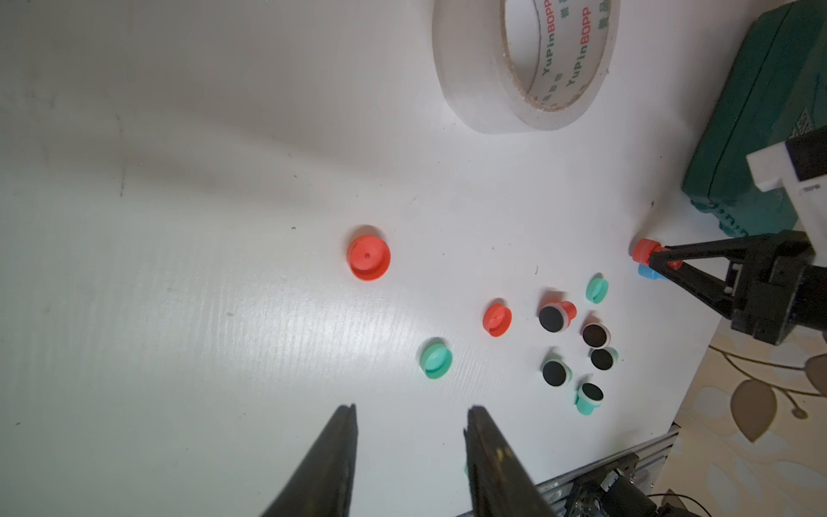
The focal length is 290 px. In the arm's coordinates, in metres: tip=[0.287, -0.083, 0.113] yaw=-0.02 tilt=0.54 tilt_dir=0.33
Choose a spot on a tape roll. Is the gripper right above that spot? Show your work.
Tape roll: pixel (488, 102)
Spot straight below the gripper: (333, 302)
Error right in the image ≈ 0.082 m
Error up in the image ≈ 0.105 m
Image right, in the arm's axes = (cos(yaw), sin(yaw)) = (cos(-0.02), sin(-0.02)) = (1.000, -0.020)
Image up, in the arm's axes = (-sin(yaw), cos(yaw)) = (0.020, 1.000)
Move = error right × image right + error up × image up = 0.082 × (1.000, -0.020) + 0.105 × (0.020, 1.000) = (0.084, 0.103) m
Goal = tip + move = (0.287, -0.083) + (0.084, 0.103) = (0.371, 0.020) m
Length of the move = √(0.084² + 0.103²) = 0.133 m
Lined up (within 0.02 m)? 0.133 ≥ 0.02, so no
